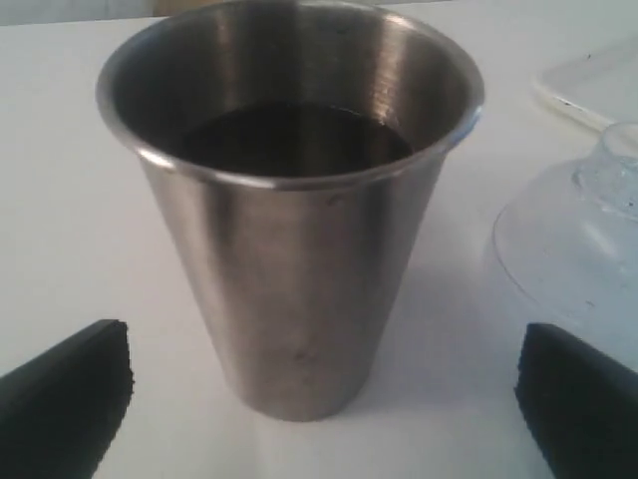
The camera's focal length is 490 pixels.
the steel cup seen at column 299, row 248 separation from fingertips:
3.3 centimetres
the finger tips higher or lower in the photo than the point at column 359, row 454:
higher
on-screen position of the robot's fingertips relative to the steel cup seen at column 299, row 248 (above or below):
below
